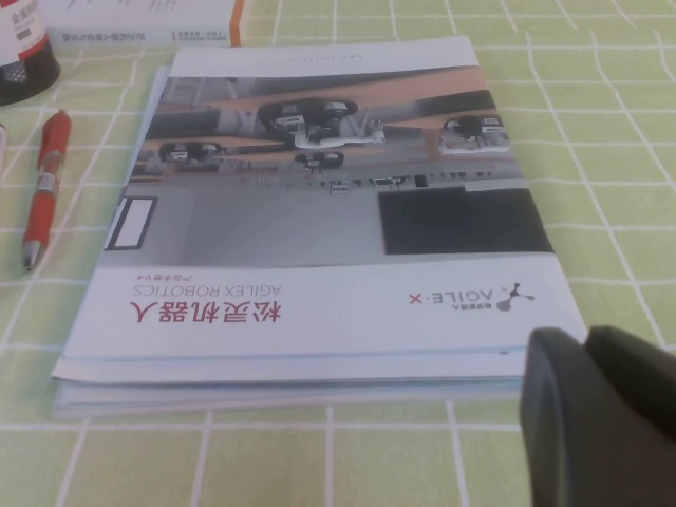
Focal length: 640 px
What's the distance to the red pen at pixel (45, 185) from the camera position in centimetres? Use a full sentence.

Looking through the camera, the red pen at pixel (45, 185) is about 34.8 cm away.

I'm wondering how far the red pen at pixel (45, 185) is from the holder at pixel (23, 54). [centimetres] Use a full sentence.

The straight-line distance between the holder at pixel (23, 54) and the red pen at pixel (45, 185) is 13.2 cm.

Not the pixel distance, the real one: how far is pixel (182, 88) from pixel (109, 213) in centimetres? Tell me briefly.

Going straight from pixel (182, 88) to pixel (109, 213) covers 12.1 cm.

